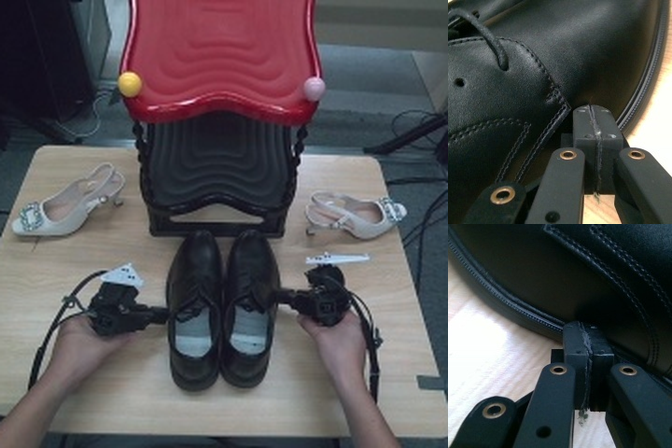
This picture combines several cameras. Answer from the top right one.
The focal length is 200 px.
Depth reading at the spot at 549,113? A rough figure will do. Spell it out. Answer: Nine centimetres
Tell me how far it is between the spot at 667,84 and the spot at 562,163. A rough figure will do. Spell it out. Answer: Ten centimetres
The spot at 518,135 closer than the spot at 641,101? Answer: Yes
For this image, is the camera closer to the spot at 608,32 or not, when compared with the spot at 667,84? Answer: Yes
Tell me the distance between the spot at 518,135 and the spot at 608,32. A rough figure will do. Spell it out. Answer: Six centimetres
